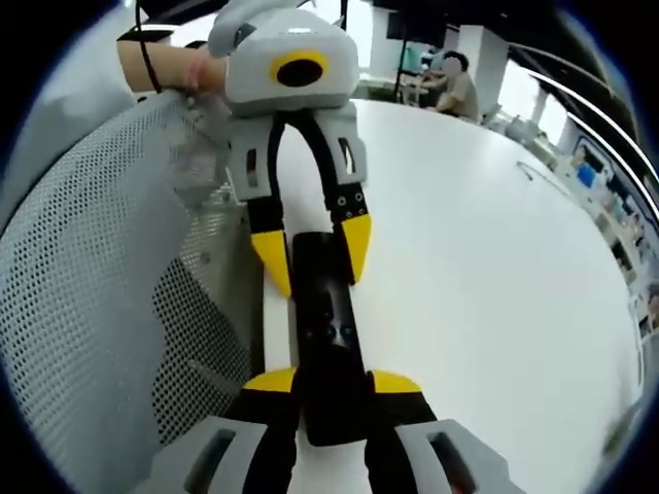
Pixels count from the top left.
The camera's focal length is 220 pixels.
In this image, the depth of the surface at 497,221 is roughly 23cm.
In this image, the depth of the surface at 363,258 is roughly 14cm.
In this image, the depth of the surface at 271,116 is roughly 11cm.
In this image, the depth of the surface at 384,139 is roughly 35cm.
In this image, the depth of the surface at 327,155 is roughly 13cm.
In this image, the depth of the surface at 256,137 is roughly 11cm.
